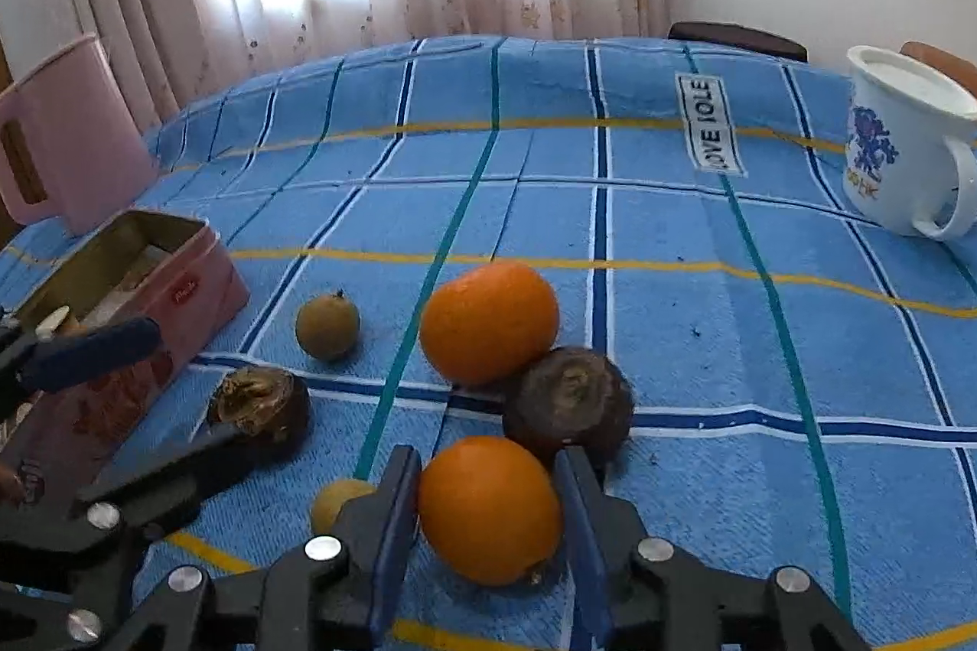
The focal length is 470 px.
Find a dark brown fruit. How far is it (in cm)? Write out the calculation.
Position in the image: (568, 405)
Edge pixels: (523, 371), (621, 448)
Size in the image = sqrt((621 - 523)^2 + (448 - 371)^2) = 125 px
Actual size: about 3.7 cm
Distance = focal length * actual size / size in the image = 470 * 3.7 / 125 = 13.9 cm
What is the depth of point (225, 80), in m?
0.863
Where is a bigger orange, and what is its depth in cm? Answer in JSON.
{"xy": [487, 322], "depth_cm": 14.0}
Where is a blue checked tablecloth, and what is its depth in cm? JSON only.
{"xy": [709, 347], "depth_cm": 15.8}
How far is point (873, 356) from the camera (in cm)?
14.3
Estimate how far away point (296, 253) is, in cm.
24.4
